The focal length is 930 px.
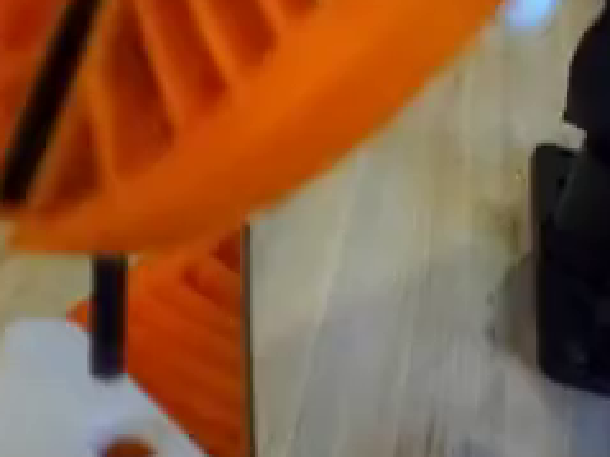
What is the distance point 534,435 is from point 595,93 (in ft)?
0.49

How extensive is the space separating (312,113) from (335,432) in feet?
0.92

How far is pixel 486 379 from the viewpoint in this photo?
414 millimetres

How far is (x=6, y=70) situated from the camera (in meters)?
0.13

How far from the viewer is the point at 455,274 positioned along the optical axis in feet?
1.54

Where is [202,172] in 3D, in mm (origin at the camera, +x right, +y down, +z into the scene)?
(-12, -7, 112)

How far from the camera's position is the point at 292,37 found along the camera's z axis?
0.344 ft

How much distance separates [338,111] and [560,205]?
384mm

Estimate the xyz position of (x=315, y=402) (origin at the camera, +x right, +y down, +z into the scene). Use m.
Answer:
(0.004, 0.071, 0.383)

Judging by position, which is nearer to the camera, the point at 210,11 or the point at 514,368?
the point at 210,11

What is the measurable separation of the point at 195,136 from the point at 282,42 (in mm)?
16

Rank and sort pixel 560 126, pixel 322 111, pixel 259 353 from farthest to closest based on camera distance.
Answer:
pixel 560 126, pixel 259 353, pixel 322 111

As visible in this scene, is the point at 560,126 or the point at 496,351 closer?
the point at 496,351

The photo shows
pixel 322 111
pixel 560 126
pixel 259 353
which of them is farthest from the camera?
pixel 560 126

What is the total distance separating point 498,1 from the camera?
0.11m

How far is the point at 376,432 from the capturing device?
0.38 m

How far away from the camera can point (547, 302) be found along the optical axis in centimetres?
44.7

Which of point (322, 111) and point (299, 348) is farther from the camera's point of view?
point (299, 348)

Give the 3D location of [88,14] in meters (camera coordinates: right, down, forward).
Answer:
(-0.030, -0.029, 0.124)

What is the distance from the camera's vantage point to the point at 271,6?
0.350 feet

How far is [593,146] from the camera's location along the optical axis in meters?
0.44

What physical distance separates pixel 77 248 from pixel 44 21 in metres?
0.03
